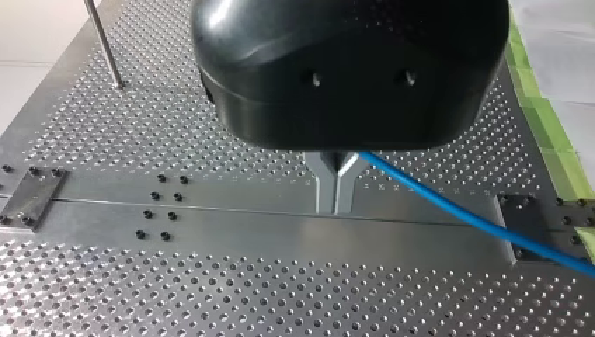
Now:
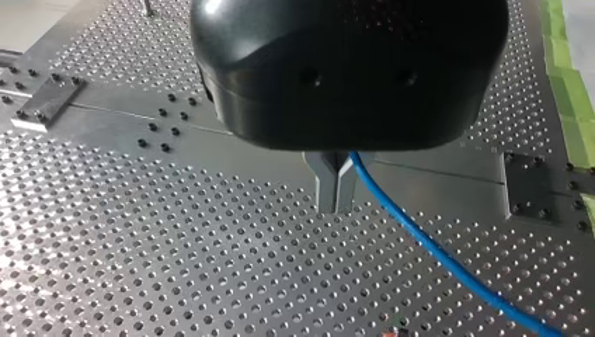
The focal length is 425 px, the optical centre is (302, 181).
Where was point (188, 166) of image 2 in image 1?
[193, 253]
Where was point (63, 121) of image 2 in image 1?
[51, 220]
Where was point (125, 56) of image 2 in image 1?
[104, 137]
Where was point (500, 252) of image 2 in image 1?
[514, 301]
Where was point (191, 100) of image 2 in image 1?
[182, 178]
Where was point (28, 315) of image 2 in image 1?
out of view
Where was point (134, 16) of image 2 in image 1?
[104, 90]
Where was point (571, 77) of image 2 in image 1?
[543, 107]
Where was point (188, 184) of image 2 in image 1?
[196, 274]
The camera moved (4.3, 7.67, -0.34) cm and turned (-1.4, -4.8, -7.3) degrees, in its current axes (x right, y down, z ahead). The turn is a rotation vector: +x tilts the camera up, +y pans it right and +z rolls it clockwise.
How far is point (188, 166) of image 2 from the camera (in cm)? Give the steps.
Match in image 1: (193, 253)
Lens distortion: small
With the camera's turn undone = (193, 253) rotated by (1.4, 4.8, 7.3) degrees = (223, 229)
Disparity in y = 229 - 166 = 63 px
Pixels from centre = 229 - 181 = 48 px
Depth = (focal length · move down - pixels from centre · move ahead) / disparity = (425 · 7.67 - 48 · (-0.34)) / 63 = (3259.75 - (-16.32)) / 63 = 3276.07 / 63 = 52.0 cm
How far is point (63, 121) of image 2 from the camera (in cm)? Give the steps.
Match in image 1: (51, 220)
Lens distortion: small
With the camera's turn undone = (51, 220) rotated by (1.4, 4.8, 7.3) degrees = (95, 180)
Disparity in y = 180 - 121 = 59 px
Pixels from centre = 180 - 181 = -1 px
Depth = (focal length · move down - pixels from centre · move ahead) / disparity = (425 · 7.67 - (-1) · (-0.34)) / 59 = (3259.75 - 0.34) / 59 = 3259.41 / 59 = 55.2 cm
